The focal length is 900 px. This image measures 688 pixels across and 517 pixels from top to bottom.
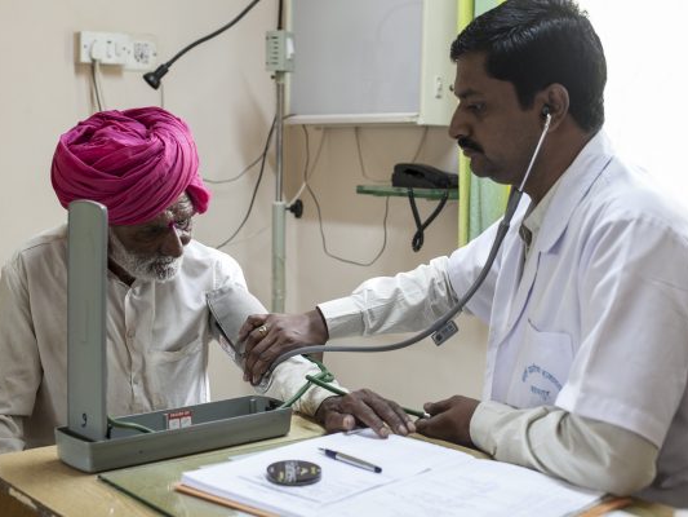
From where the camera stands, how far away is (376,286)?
5.63 ft

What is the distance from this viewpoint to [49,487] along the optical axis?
1123 millimetres

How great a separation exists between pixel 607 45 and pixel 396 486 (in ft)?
5.00

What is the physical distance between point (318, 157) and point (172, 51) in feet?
2.00

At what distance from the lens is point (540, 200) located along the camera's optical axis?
143 cm

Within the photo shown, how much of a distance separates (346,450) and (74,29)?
73.2 inches

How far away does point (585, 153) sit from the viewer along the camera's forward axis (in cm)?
136

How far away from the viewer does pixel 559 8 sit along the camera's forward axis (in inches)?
53.9

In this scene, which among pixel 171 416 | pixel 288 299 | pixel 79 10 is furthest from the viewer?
pixel 288 299

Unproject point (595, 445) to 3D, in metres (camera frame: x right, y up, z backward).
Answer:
(0.30, -0.22, -1.08)

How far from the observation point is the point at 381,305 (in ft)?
5.57

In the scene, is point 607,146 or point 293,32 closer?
point 607,146

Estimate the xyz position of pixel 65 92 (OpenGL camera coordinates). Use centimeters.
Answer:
(-82, 49, -262)

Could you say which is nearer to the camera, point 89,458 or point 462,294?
point 89,458

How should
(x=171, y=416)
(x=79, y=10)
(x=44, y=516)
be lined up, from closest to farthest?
(x=44, y=516)
(x=171, y=416)
(x=79, y=10)

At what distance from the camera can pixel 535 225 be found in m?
1.41

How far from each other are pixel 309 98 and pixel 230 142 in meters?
0.33

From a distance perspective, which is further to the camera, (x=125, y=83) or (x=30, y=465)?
(x=125, y=83)

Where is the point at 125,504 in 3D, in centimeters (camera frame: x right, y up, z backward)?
(-26, -29, -106)

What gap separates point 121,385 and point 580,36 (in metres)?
1.06

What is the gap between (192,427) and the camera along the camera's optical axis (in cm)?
124

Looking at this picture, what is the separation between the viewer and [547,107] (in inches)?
53.3

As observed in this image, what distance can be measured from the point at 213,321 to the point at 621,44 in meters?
1.20
